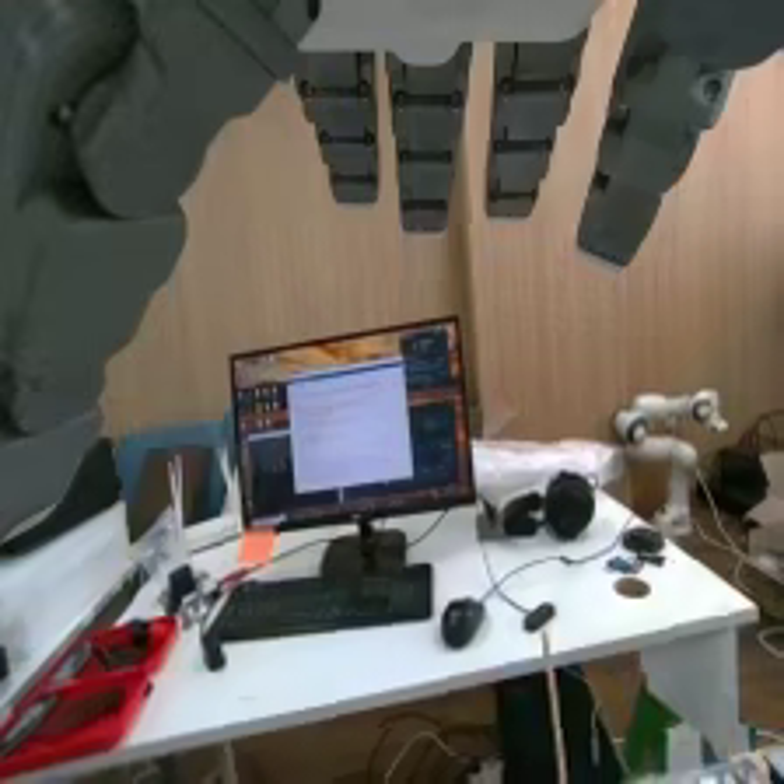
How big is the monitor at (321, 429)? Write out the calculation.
True size ≈ 52.2 cm
Edges: (238, 440), (467, 412)
Size in pixels = sqrt((467 - 238)^2 + (440 - 412)^2) = 231 px
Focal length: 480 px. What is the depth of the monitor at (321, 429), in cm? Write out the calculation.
Distance from the camera = focal length * true size / size in pixels = 480 * 52.2 / 231 = 108.5 cm
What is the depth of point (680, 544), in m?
2.47
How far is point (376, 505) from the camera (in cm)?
106.8
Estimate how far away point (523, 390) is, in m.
2.55
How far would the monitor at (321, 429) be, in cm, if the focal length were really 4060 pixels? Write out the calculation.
Distance from the camera = focal length * true size / size in pixels = 4060 * 52.2 / 231 = 917.5 cm
